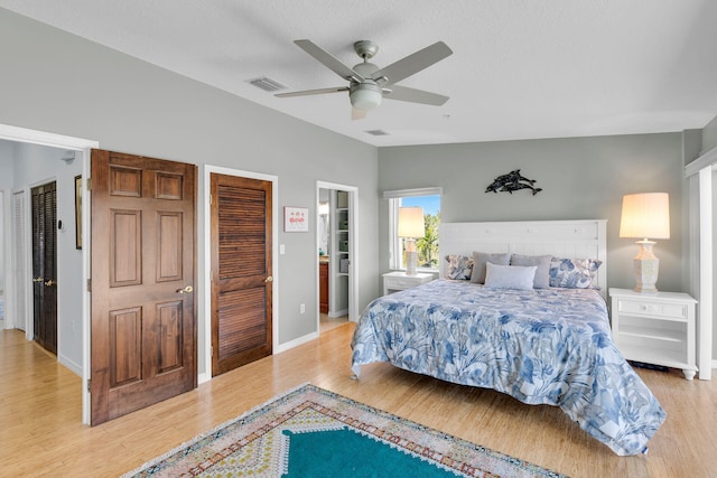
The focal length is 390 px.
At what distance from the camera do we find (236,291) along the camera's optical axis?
390 centimetres

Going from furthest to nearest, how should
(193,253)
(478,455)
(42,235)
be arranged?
(42,235), (193,253), (478,455)

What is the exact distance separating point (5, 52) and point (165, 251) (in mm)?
1598

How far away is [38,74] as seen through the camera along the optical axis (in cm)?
252

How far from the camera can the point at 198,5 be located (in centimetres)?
223

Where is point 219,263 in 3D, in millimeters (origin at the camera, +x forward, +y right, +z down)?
(3715, -1345, 238)

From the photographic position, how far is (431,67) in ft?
9.68

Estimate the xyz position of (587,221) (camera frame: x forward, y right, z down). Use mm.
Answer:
(4660, 2771, -217)

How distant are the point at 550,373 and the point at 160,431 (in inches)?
109

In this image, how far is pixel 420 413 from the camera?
9.58 ft

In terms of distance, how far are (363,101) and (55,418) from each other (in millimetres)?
3227

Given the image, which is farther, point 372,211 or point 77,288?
point 372,211

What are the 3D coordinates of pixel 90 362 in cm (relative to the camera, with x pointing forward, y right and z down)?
(278, -193, 89)

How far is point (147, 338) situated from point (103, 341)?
0.31 metres

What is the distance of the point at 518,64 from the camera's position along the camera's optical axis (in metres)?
2.90

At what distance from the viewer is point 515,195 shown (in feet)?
17.0

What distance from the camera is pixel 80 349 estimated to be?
3750 mm

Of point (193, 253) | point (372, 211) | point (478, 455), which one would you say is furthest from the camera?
point (372, 211)

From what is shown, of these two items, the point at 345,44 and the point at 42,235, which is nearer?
the point at 345,44

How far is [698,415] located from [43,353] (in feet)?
20.8

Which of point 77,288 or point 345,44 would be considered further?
point 77,288

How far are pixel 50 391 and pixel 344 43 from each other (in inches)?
149

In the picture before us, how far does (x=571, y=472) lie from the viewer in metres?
2.21
